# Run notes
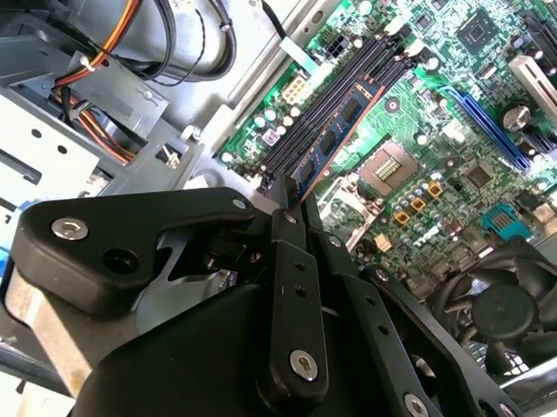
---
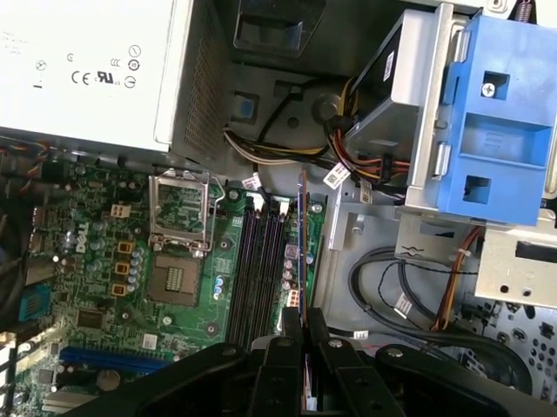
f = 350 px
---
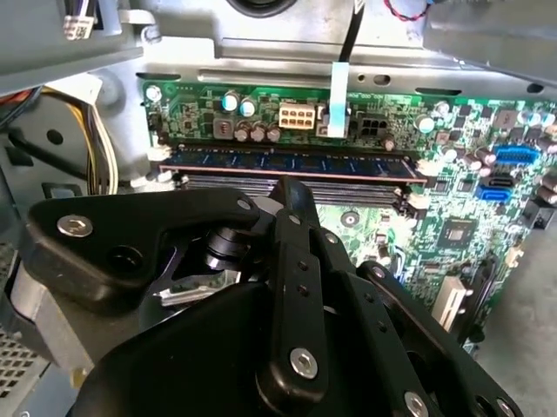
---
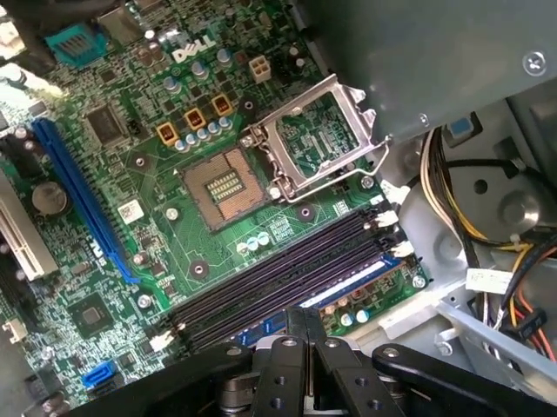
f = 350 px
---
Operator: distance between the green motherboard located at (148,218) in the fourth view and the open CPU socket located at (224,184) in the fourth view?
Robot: 5 cm
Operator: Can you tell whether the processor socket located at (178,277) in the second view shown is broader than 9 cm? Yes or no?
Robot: no
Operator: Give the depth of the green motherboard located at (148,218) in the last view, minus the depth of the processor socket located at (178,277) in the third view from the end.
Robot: -8 cm
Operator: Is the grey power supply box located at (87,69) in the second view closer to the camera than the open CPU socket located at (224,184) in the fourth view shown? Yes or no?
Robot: yes
